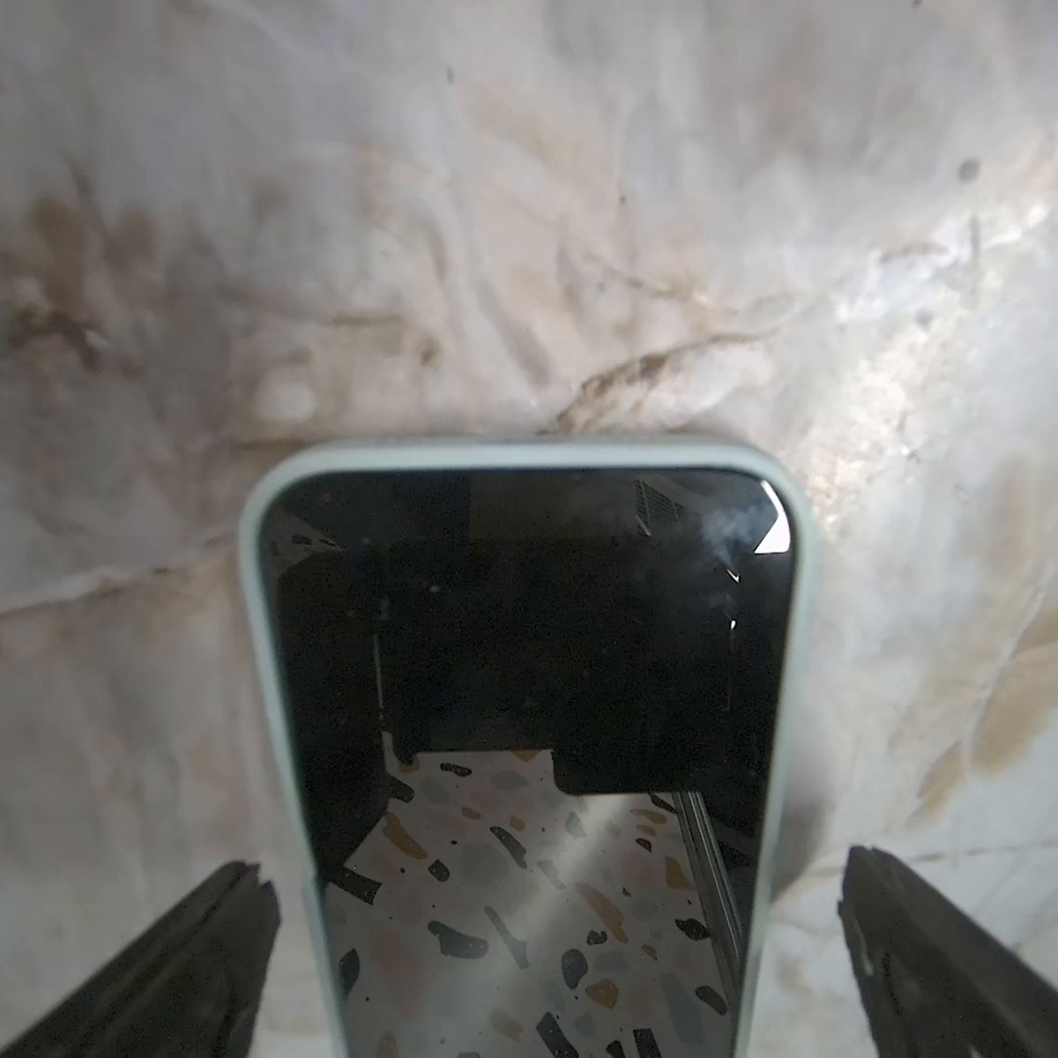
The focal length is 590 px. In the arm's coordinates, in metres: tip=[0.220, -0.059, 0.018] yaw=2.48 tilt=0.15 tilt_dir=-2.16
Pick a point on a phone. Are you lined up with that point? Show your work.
Phone: at (528, 642)
Spot straight below the gripper: (559, 881)
Gap right in the image ≈ -0.004 m
Gap up in the image ≈ 0.040 m
Image right, in the arm's axes = (cos(yaw), sin(yaw)) = (cos(2.48), sin(2.48)) = (-0.789, 0.614)
Image up, in the arm's axes = (-sin(yaw), cos(yaw)) = (-0.614, -0.789)
Move = gap right × image right + gap up × image up = -0.004 × (-0.789, 0.614) + 0.040 × (-0.614, -0.789) = (-0.021, -0.034) m
New position = tip + move = (0.220, -0.059) + (-0.021, -0.034) = (0.199, -0.093) m
Distance to move = √((-0.021)² + (-0.034)²) = 0.040 m
Lined up (within 0.02 m)? 0.040 ≥ 0.02, so no
